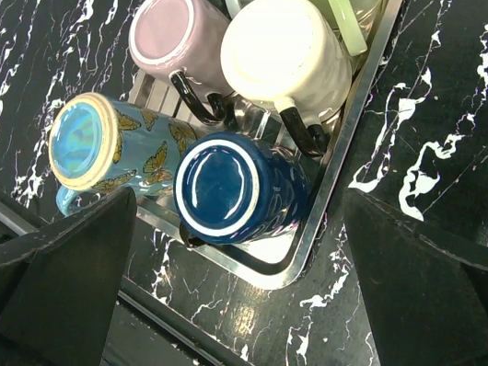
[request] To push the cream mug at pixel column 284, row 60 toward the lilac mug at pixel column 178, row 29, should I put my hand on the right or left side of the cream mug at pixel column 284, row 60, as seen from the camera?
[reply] right
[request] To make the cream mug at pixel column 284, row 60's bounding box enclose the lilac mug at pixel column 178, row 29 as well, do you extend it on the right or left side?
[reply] left
